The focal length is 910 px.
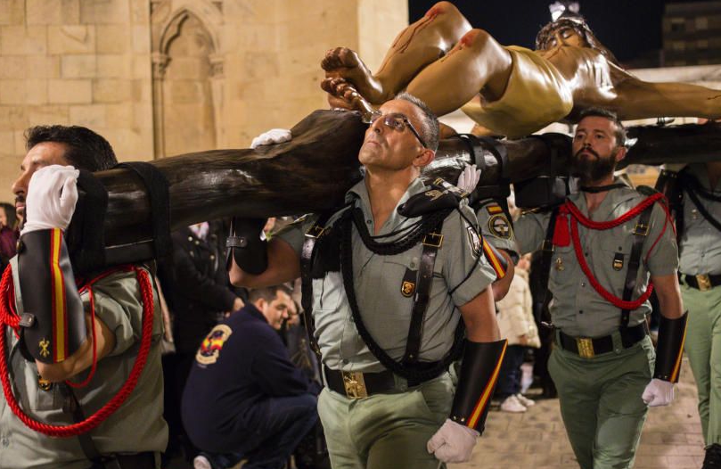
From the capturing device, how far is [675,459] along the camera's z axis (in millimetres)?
6576

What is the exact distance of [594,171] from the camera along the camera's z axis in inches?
182

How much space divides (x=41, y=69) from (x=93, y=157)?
7.35m

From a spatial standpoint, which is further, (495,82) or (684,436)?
(684,436)

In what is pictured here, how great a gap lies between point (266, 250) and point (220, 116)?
6.70 meters

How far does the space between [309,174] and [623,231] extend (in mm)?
1920

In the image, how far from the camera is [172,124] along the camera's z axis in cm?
989

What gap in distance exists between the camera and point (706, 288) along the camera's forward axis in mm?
5734

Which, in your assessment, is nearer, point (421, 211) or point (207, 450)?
point (421, 211)

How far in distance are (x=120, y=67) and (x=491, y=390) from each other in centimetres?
761

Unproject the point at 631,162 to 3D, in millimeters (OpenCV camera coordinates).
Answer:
(1544, -409, 5161)

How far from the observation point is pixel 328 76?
3604mm

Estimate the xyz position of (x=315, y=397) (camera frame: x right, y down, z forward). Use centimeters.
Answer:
(-32, 115, 646)

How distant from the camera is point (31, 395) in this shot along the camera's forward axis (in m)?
2.74

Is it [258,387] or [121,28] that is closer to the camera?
[258,387]

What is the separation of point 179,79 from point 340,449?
7351mm

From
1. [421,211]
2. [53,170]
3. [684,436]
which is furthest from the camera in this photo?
[684,436]

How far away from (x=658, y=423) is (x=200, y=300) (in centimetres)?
398

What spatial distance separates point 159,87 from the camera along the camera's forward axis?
985 centimetres

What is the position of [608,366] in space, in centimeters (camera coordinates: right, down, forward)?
(119, 63, 436)

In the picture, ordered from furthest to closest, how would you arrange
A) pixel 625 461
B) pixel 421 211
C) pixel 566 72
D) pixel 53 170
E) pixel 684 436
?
pixel 684 436, pixel 566 72, pixel 625 461, pixel 421 211, pixel 53 170

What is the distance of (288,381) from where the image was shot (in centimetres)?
623

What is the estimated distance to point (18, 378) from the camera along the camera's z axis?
276 cm
